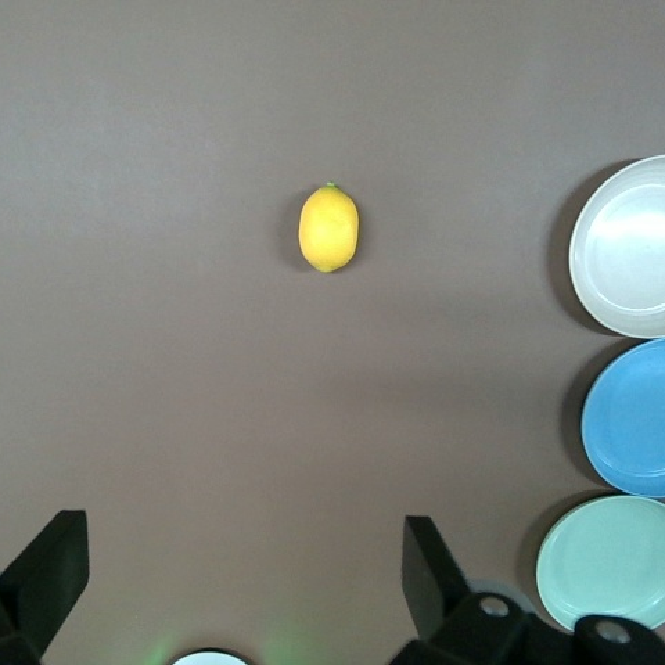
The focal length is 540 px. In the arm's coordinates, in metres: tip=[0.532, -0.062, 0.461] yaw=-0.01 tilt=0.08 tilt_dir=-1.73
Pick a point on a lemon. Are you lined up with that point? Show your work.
Lemon: pixel (329, 215)
Spot straight below the gripper: (276, 323)
Gap right in the picture ≈ 0.057 m
Gap up in the picture ≈ 0.120 m
Picture right, in the arm's axes = (cos(yaw), sin(yaw)) = (cos(-0.01), sin(-0.01)) = (1.000, -0.010)
Picture up, in the arm's axes = (-sin(yaw), cos(yaw)) = (0.010, 1.000)
Move = gap right · picture right + gap up · picture up = 0.057 · (1.000, -0.010) + 0.120 · (0.010, 1.000) = (0.058, 0.119) m
New position = tip + move = (0.532, -0.062) + (0.058, 0.119) = (0.590, 0.057) m
Distance to move = √(0.058² + 0.119²) = 0.132 m
Lined up (within 0.02 m)? 0.132 ≥ 0.02, so no
